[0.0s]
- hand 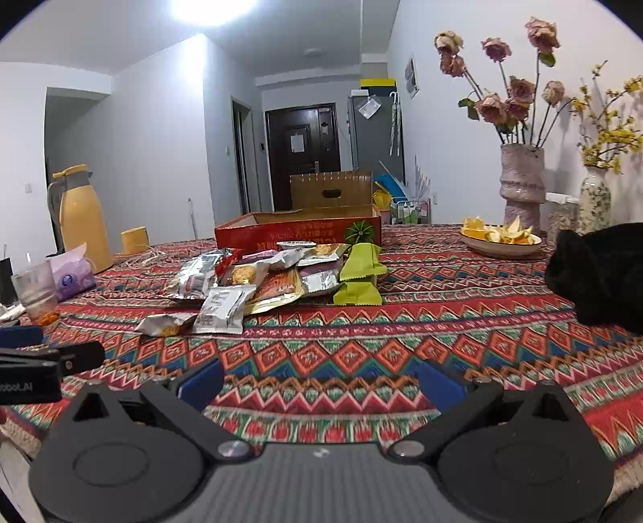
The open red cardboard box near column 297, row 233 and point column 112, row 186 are 3533 millimetres apart.
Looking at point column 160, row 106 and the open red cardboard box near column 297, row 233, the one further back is point column 160, row 106.
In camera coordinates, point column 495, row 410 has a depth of 74 millimetres.
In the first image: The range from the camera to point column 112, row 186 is 2783 millimetres.
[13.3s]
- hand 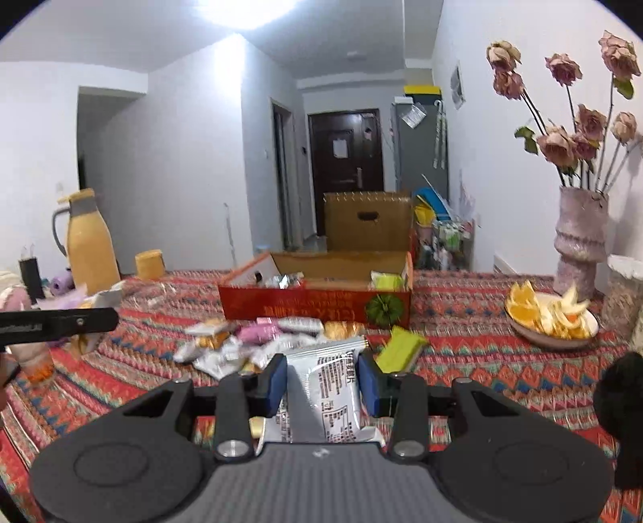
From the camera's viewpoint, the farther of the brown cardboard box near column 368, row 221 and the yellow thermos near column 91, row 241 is the brown cardboard box.
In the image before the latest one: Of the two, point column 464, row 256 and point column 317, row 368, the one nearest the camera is point column 317, row 368.
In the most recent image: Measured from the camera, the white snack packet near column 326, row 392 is 125 millimetres away.
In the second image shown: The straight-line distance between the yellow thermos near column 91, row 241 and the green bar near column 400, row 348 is 742 millimetres.
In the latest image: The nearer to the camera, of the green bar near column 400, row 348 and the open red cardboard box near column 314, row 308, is the green bar.
